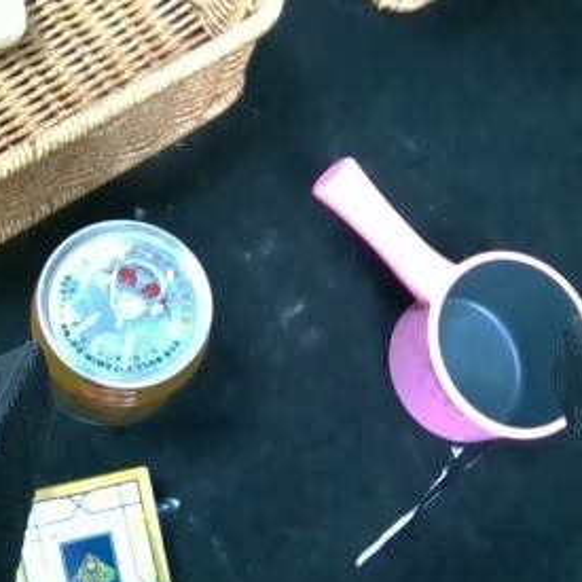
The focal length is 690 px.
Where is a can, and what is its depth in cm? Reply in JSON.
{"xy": [121, 314], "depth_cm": 23.4}
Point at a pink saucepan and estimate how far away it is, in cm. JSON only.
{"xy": [498, 303], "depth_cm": 34.9}
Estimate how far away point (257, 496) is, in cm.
31.9
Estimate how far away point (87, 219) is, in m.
0.324
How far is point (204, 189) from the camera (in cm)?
34.0
